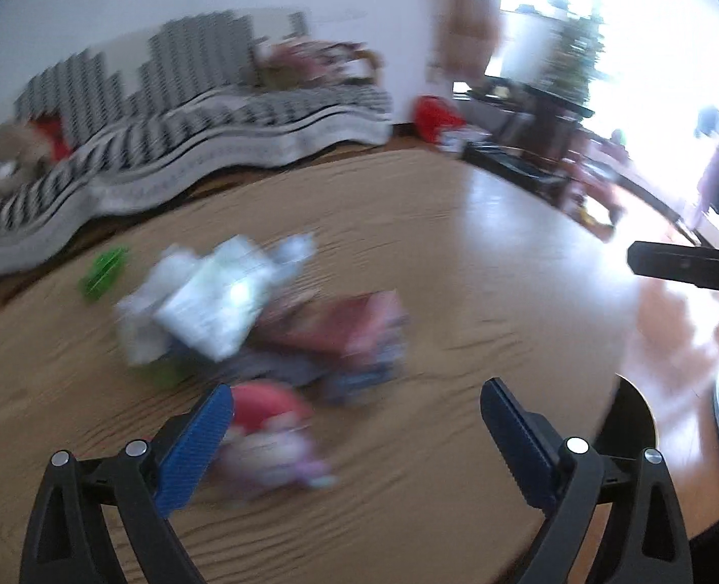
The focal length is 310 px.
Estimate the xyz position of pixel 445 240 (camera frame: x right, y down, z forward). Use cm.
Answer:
(10.3, -6.2, 36.1)

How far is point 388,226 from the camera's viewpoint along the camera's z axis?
1.227 feet

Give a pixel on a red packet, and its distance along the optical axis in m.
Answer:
(348, 322), 0.191 m

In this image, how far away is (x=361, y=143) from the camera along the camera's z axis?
1058 mm

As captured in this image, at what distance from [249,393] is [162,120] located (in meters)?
1.042

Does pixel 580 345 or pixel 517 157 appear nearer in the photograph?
pixel 580 345

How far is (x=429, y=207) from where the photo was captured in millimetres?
417

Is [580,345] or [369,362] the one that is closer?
[369,362]

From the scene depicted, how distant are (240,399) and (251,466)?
3.8cm

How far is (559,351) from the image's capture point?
9.69 inches

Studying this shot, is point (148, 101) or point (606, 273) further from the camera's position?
point (148, 101)

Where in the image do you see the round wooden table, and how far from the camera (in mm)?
(479, 271), 322 mm

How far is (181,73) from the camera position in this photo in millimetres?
908

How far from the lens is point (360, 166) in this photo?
515 mm

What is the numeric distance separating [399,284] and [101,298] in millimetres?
335

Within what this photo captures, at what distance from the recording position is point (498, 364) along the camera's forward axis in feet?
0.776

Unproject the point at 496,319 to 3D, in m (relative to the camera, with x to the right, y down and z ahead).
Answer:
(0.128, 0.025, 0.273)

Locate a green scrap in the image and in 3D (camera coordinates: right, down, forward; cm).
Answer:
[104,271], at (-28.4, -2.4, 26.2)

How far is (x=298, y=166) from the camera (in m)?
0.945

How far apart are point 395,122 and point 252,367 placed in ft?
7.360
